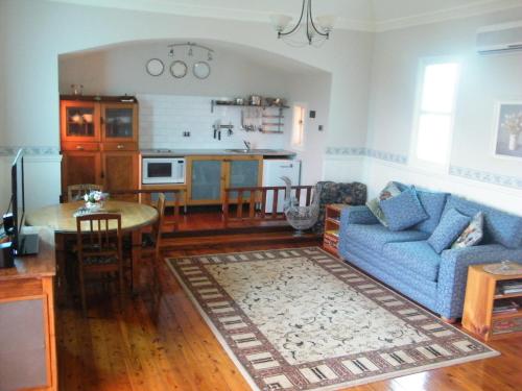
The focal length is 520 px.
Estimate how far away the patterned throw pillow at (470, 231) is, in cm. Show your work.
Opposite edges: (481, 212), (455, 248)
Physical size: about 40.0 cm
Apparent size = sqrt((481 - 455)^2 + (248 - 212)^2) = 44 px
Distance = focal length * physical size / apparent size = 520 * 40.0 / 44 = 472.7 cm
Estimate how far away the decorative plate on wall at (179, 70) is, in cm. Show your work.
Opposite edges: (178, 60), (178, 78)
Physical size: about 27.7 cm
Apparent size = 78 - 60 = 18 px
Distance = focal length * physical size / apparent size = 520 * 27.7 / 18 = 800.2 cm
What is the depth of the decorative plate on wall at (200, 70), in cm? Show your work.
Opposite edges: (192, 70), (210, 70)
Physical size: about 27.8 cm
Apparent size = 210 - 192 = 18 px
Distance = focal length * physical size / apparent size = 520 * 27.8 / 18 = 803.1 cm
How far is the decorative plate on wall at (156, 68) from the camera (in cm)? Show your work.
Opposite edges: (145, 67), (164, 67)
Physical size: about 27.8 cm
Apparent size = 164 - 145 = 19 px
Distance = focal length * physical size / apparent size = 520 * 27.8 / 19 = 760.8 cm
